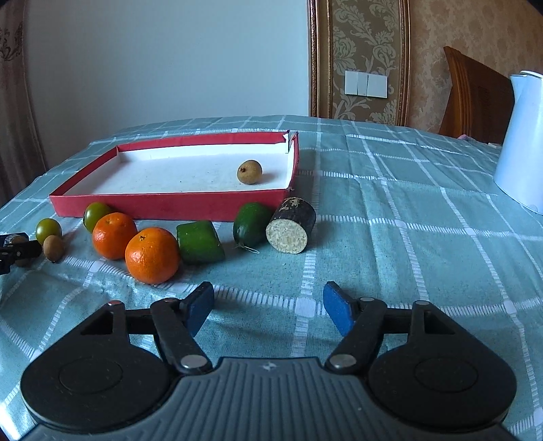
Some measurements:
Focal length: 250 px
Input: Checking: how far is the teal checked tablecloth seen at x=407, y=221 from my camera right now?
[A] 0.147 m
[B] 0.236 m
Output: [B]
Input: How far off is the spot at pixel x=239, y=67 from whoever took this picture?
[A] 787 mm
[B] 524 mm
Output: [A]
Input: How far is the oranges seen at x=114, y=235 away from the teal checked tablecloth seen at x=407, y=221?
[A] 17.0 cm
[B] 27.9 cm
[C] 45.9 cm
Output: [B]
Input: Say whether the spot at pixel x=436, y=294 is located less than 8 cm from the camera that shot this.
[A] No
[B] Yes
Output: [A]
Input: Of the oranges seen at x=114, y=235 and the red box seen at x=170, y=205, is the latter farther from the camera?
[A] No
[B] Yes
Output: [B]
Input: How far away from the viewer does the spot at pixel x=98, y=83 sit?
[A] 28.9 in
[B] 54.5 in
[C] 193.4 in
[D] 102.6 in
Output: [A]
